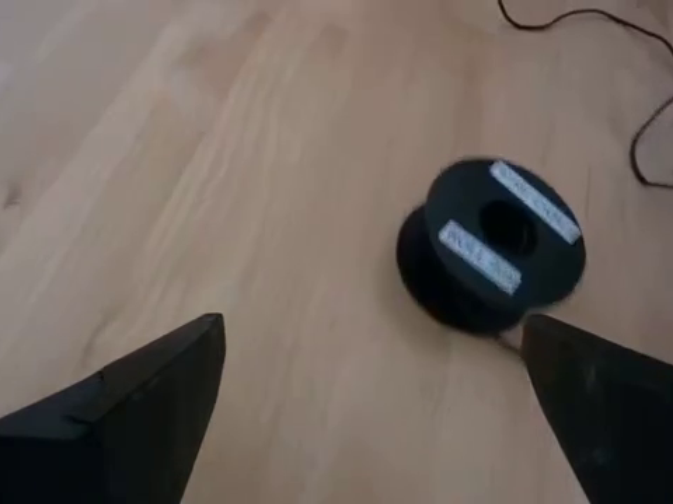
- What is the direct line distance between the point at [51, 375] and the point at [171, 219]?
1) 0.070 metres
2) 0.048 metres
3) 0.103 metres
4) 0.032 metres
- 1
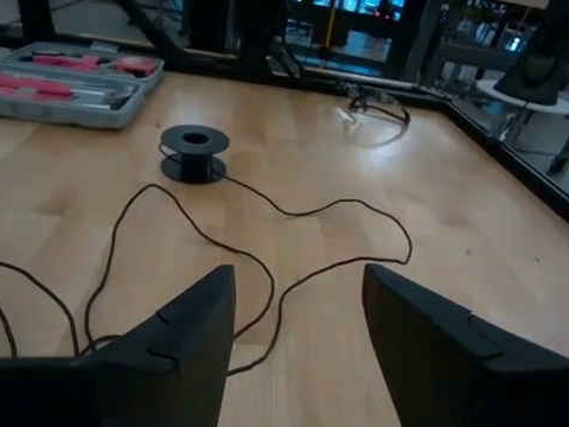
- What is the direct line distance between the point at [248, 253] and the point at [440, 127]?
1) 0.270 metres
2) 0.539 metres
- 2
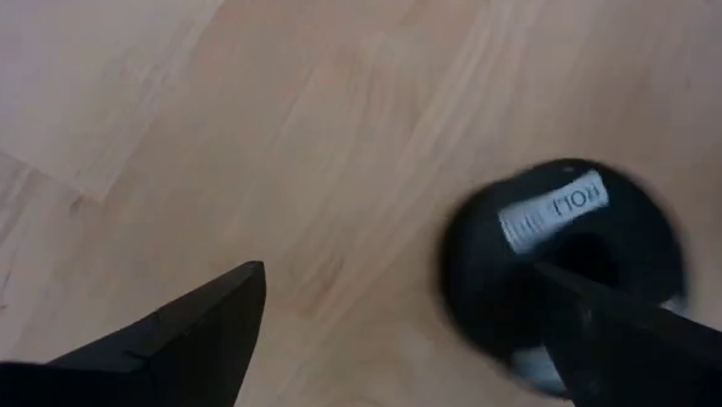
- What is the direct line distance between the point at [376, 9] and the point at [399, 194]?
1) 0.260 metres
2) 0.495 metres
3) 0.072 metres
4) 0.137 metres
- 3
